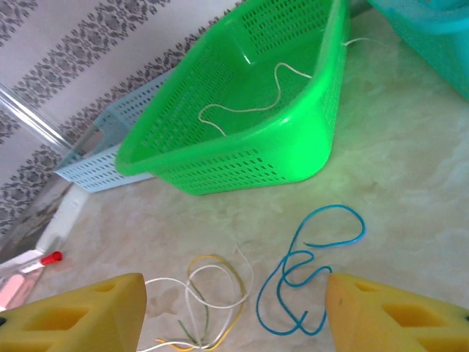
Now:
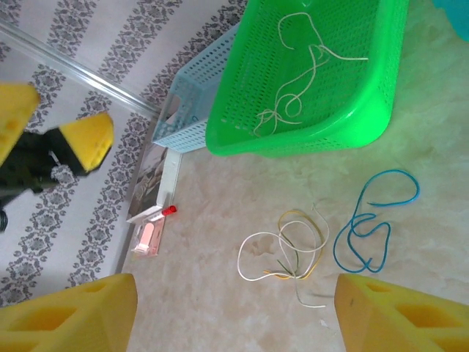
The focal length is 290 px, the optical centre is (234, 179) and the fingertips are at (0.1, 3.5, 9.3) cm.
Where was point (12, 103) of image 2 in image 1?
out of view
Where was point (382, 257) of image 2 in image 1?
[321, 314]
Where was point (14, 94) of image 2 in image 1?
out of view
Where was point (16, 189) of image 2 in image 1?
out of view
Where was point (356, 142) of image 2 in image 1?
[293, 173]
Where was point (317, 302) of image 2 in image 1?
out of view
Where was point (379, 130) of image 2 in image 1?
[319, 162]
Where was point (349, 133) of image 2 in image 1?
[286, 154]
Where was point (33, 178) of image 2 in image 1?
out of view
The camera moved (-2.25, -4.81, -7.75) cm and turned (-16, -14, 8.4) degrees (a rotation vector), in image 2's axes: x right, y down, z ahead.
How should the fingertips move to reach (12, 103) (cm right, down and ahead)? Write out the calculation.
Same point in image 1: out of view, so can't triangulate
Depth by eye ~ 19.8 cm
Right of the camera ~ -15.5 cm
Down from the camera ~ -5.2 cm
From the fingertips = (right, down, depth) - fingertips = (-15.5, -5.2, 19.8) - (0.1, 3.5, 9.3) = (-15.6, -8.7, 10.5) cm
Would the fingertips close on that exact spot? no
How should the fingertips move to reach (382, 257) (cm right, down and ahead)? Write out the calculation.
Same point in image 1: (321, 314)
Lens distortion: small
Without the rotation = (321, 314) rotated by (16, 14, -8.4) degrees = (409, 215)
Disparity in y = 215 - 257 = -42 px
Pixels from centre = 215 - 179 = 36 px
Depth = (focal length * move down - pixels from centre * move ahead) / disparity = (290 * (-4.81) - 36 * (-7.75)) / (-42) = (-1394.9 - (-279)) / (-42) = -1115.9 / (-42) = 26.6 cm
Right of the camera ~ 13.7 cm
Down from the camera ~ 7.3 cm
From the fingertips = (right, down, depth) - fingertips = (13.7, 7.3, 26.6) - (0.1, 3.5, 9.3) = (13.6, 3.8, 17.3) cm
Would the fingertips close on that exact spot? no
